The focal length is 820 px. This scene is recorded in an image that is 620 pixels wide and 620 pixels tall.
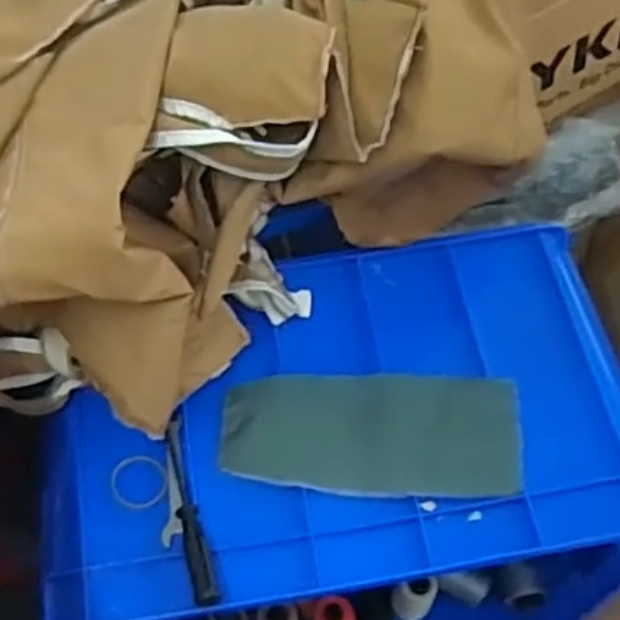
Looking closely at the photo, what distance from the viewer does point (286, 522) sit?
724 mm

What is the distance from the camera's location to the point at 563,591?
1040 mm

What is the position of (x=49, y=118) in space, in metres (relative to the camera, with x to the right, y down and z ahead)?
(-0.198, -0.143, 0.638)

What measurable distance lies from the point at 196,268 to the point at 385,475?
0.25 m

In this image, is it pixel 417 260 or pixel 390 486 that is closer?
pixel 390 486

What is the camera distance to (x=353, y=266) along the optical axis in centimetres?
85.9

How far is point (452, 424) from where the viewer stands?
0.74m

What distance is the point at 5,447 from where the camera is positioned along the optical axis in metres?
1.06

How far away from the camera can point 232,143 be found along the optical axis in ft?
2.02

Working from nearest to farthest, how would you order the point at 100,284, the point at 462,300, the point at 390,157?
the point at 100,284, the point at 390,157, the point at 462,300

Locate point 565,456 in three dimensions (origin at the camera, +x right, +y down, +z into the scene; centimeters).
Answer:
(23.3, 13.4, 73.7)

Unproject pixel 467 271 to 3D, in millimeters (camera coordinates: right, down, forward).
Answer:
(165, -38, 863)

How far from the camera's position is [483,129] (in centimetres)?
68.9

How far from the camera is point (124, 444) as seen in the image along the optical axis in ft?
2.44

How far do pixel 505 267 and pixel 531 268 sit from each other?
2.7 centimetres

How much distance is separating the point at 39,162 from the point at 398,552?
43.2 centimetres

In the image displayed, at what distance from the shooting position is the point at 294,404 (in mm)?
754

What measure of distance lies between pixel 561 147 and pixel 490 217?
0.11m

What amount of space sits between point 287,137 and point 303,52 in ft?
0.20

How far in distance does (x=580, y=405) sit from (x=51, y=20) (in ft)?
1.87

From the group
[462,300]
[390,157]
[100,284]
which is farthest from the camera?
[462,300]

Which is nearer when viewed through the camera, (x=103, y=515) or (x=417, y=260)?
(x=103, y=515)
